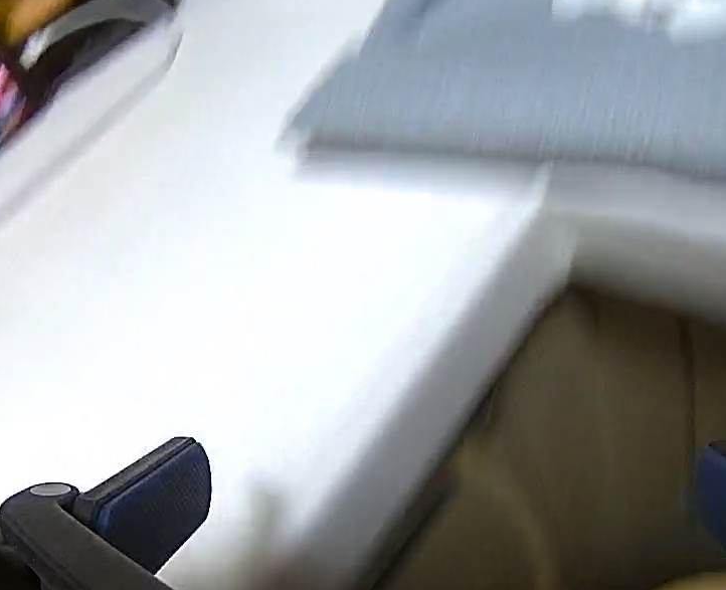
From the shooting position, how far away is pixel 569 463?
0.361 m

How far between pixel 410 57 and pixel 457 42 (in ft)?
0.080

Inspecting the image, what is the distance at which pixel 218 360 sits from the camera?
0.827ft

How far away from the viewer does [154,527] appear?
0.397ft

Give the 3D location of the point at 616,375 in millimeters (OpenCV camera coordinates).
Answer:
(124, 40, 352)

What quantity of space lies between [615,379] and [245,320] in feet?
0.634

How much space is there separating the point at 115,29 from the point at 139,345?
1.106ft

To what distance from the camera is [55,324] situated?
305 millimetres

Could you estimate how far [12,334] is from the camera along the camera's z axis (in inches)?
12.30

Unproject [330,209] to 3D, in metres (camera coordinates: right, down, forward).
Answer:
(-0.013, -0.032, 0.286)

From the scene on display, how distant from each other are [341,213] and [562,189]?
0.272 ft

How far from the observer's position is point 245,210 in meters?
0.307

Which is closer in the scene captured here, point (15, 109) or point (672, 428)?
point (672, 428)

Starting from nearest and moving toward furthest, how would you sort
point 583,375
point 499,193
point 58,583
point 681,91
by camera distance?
point 58,583, point 681,91, point 499,193, point 583,375

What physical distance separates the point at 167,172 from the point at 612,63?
0.214 meters

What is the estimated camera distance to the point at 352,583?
0.224 meters

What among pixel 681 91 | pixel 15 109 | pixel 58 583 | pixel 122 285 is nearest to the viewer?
pixel 58 583

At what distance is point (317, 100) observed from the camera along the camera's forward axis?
293 millimetres

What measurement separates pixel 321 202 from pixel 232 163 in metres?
0.068

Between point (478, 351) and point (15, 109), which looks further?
point (15, 109)

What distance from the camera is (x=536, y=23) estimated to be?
303 mm

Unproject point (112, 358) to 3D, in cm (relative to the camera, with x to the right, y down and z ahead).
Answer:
(-9.6, 2.4, 27.5)
